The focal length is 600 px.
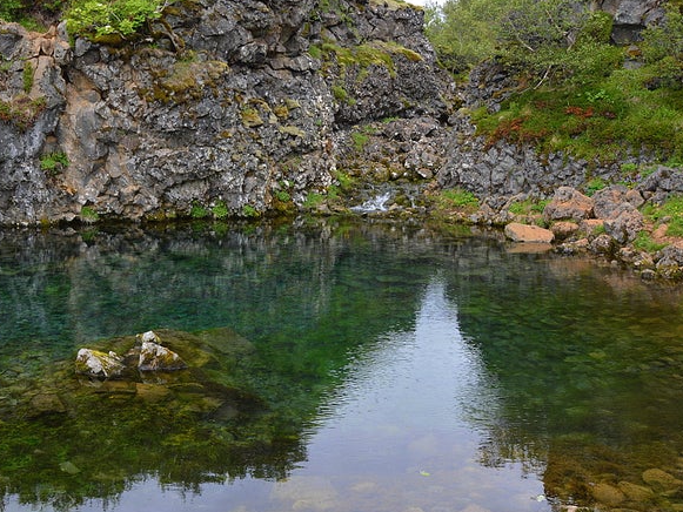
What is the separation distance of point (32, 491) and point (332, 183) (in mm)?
42356

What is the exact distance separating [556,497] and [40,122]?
3906 centimetres

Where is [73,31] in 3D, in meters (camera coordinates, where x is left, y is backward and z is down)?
(18.82, -39.76, -15.83)

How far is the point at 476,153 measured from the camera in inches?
1969

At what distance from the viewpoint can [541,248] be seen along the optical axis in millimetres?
38410

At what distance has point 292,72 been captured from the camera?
175 feet

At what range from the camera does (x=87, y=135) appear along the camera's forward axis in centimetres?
4078

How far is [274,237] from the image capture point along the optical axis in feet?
134

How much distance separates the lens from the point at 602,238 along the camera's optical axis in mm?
36985

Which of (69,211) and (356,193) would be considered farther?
(356,193)

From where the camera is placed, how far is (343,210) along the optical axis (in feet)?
162

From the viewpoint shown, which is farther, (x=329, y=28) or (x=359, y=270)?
(x=329, y=28)

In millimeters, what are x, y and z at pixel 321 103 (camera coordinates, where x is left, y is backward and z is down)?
(1900, -55051, -14104)

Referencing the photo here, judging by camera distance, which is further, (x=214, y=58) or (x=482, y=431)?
(x=214, y=58)

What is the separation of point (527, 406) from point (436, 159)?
4214 cm

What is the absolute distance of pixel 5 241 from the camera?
118 feet

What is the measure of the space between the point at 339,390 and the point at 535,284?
15430 millimetres

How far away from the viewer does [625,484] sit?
44.9 ft

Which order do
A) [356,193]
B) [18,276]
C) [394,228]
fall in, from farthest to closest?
1. [356,193]
2. [394,228]
3. [18,276]

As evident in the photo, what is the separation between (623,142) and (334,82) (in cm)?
2951

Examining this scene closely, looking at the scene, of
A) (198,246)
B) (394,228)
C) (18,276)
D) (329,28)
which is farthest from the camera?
(329,28)

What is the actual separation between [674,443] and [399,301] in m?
13.5

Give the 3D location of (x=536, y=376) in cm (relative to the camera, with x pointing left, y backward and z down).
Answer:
(-607, -1993, 376)
